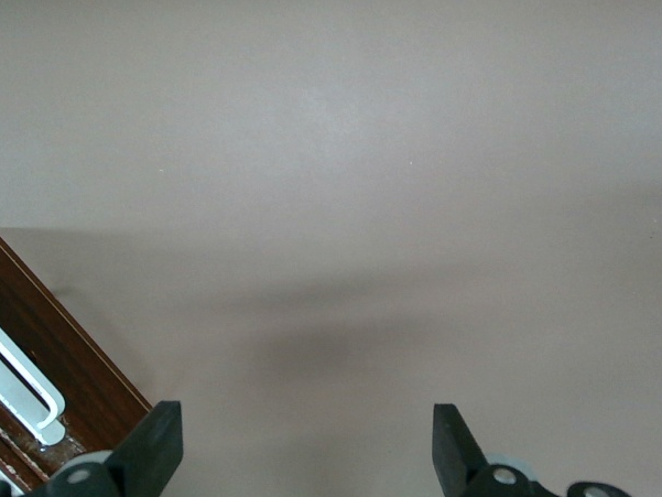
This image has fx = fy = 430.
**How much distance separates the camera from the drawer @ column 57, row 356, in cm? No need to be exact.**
Around 55 centimeters.

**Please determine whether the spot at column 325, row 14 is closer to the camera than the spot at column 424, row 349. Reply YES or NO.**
YES

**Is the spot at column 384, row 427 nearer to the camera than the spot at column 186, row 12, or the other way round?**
That would be the spot at column 186, row 12.

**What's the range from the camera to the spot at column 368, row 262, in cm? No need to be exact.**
About 61 centimeters.

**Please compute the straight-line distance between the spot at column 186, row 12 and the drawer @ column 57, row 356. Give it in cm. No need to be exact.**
Roughly 47 centimeters.

